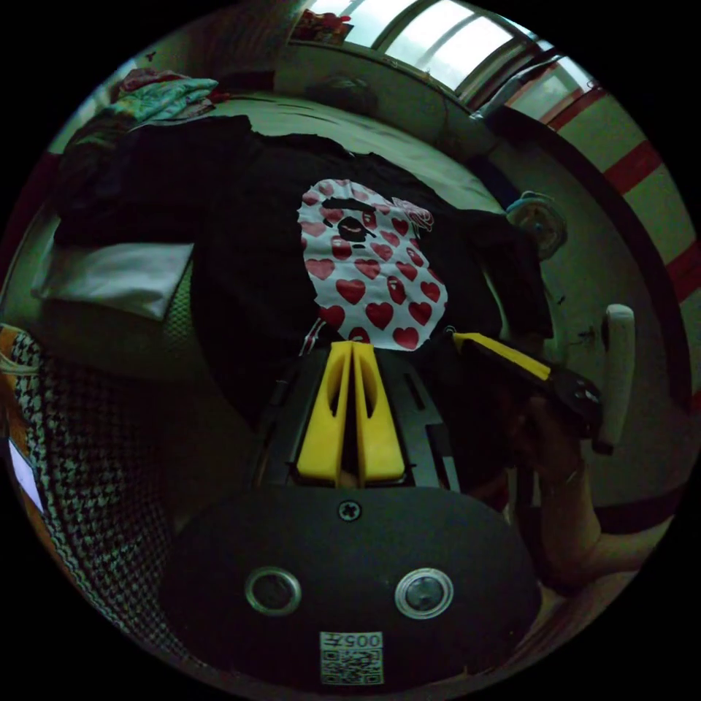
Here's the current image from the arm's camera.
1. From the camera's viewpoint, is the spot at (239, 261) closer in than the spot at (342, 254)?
Yes
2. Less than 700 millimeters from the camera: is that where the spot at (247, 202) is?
Yes
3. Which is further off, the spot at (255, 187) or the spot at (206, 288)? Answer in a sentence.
The spot at (255, 187) is the more distant one.
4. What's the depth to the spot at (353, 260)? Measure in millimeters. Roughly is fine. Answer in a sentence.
Its depth is about 374 millimeters.
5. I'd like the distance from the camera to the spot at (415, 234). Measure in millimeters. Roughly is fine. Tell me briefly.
Maybe 484 millimeters.
